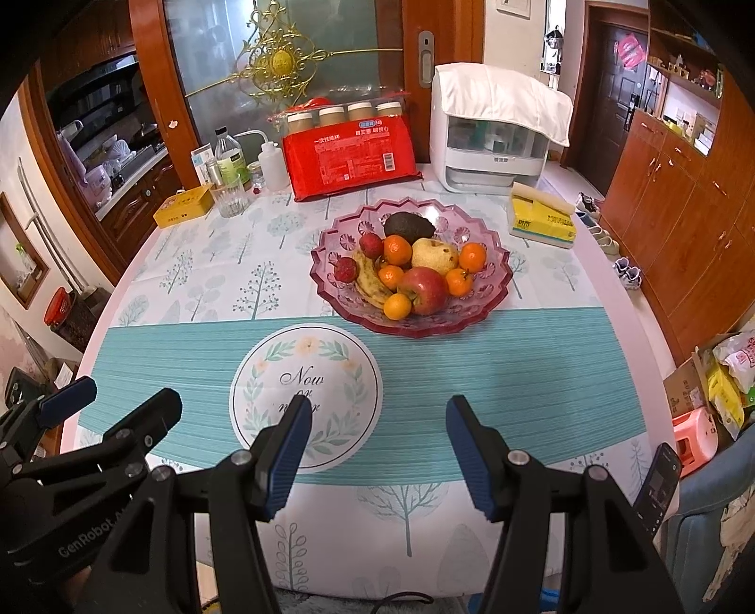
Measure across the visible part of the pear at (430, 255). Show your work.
Physical size ≈ 6.5 cm
Edges: (412, 251), (457, 262)
Size in pixels = √((457 − 412)² + (262 − 251)²) = 46 px
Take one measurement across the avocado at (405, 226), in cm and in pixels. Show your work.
Physical size ≈ 7.7 cm
Edges: (386, 219), (433, 236)
Size in pixels = √((433 − 386)² + (236 − 219)²) = 50 px
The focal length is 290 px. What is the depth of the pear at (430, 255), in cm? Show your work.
Depth = focal length × physical size / size in pixels = 290 × 6.5 / 46 = 41.0 cm
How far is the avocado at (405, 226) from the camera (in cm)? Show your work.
Depth = focal length × physical size / size in pixels = 290 × 7.7 / 50 = 44.7 cm
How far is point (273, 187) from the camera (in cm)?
63.7
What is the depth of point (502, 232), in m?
0.506
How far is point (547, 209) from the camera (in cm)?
45.7
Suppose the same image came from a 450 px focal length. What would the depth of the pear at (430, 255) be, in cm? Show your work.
Depth = focal length × physical size / size in pixels = 450 × 6.5 / 46 = 63.6 cm
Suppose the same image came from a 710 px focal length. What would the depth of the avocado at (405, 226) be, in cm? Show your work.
Depth = focal length × physical size / size in pixels = 710 × 7.7 / 50 = 109.3 cm
